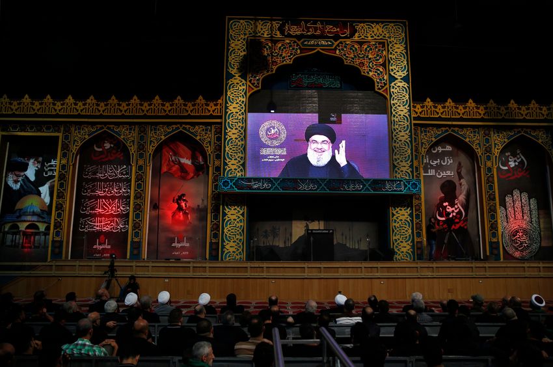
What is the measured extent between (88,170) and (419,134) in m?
9.80

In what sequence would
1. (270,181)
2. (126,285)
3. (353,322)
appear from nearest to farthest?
(353,322) < (126,285) < (270,181)

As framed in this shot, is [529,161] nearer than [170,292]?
No

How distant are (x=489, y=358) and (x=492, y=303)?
9.53ft

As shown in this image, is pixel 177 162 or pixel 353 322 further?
pixel 177 162

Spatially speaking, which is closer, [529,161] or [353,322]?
[353,322]

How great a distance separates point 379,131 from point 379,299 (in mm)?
5048

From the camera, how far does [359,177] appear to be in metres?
12.5

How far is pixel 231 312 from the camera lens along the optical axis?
4.55 m

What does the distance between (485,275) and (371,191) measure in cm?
350

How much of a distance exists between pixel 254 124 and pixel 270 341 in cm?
950

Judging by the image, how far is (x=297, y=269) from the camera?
9977mm

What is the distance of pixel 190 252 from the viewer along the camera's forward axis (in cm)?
1312

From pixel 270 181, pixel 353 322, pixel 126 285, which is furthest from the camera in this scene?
pixel 270 181

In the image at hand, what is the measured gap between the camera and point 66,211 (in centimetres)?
1258

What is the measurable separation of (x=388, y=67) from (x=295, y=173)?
417 centimetres

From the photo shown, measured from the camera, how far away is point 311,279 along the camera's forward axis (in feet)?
32.5

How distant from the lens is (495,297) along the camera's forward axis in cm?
998

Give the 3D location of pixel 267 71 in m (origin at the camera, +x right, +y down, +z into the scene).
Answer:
(-0.27, -3.20, 13.08)

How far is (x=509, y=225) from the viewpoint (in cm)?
1337

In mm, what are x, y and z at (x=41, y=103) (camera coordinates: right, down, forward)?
(-6718, -2277, 13023)

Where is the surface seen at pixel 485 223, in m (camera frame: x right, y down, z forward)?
(5.97, 1.14, 13.02)

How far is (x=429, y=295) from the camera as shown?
9.90m
